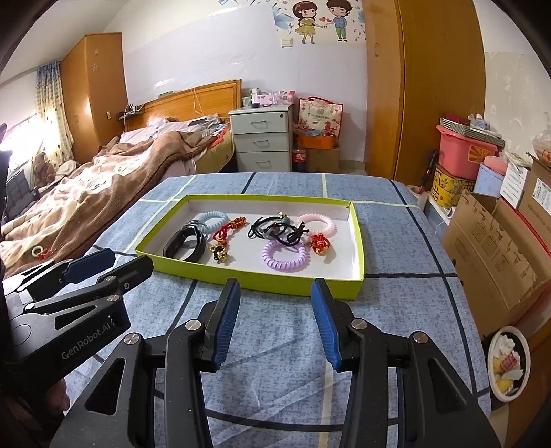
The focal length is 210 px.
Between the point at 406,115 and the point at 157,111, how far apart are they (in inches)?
84.10

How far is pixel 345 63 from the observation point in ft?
4.06

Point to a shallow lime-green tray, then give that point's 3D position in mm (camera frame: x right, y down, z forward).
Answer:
[296,285], at (22, 53, 203)

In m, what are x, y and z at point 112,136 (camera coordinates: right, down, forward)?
(-1.771, -1.037, 1.651)

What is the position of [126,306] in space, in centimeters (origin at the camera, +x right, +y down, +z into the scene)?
(-18.2, 9.3, 20.4)

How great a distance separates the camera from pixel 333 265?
244 mm

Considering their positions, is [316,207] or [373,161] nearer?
[316,207]

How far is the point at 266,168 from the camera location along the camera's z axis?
1.48m

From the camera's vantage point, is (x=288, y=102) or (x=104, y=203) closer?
(x=104, y=203)

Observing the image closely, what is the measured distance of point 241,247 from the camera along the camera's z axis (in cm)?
27.9

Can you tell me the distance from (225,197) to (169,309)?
0.20 metres

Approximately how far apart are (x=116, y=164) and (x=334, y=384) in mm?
1396

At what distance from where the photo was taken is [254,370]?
15.3 cm

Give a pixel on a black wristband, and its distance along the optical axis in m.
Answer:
(184, 245), 0.285 m

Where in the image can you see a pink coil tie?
(317, 224)

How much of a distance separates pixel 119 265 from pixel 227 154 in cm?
123.0

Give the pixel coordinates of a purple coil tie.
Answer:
(284, 257)

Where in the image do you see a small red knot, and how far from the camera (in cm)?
(320, 243), 24.8 cm

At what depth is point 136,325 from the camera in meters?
0.18

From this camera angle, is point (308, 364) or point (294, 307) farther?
point (294, 307)

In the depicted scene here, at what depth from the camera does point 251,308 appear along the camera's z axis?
0.21m

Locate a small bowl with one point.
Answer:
(508,364)

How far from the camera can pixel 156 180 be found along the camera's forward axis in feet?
2.39
